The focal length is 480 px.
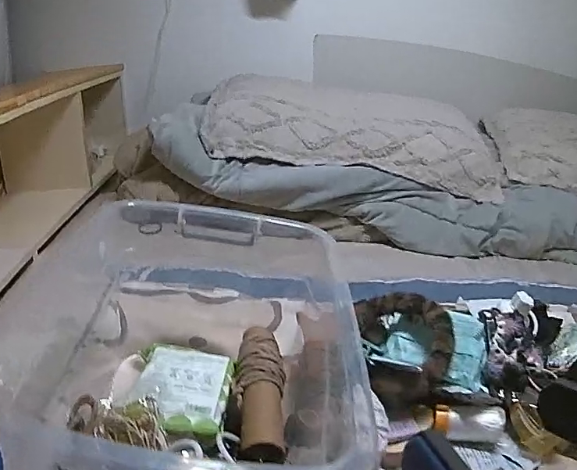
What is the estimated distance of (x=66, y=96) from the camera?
101.5 cm

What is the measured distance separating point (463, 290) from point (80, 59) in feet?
4.004

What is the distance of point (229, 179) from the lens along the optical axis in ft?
3.174

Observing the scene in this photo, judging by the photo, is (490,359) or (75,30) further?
(75,30)

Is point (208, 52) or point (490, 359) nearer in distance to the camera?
point (490, 359)

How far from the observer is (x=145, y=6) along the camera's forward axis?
125.0 cm

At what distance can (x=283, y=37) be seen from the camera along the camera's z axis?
1.312 m

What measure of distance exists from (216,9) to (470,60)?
2.494ft

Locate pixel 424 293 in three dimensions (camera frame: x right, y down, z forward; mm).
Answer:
(237, 95, 804)

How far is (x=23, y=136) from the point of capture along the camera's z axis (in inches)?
40.88

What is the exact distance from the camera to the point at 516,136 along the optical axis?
3.715 feet

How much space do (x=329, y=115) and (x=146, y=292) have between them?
0.610 metres

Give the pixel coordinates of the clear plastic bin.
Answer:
(203, 358)

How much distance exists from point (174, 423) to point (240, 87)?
2.997ft

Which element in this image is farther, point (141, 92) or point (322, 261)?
point (141, 92)

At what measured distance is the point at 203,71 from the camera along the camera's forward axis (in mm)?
1341

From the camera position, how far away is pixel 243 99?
1.079m

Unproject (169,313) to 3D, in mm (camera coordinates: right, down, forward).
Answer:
(-173, 113, 677)
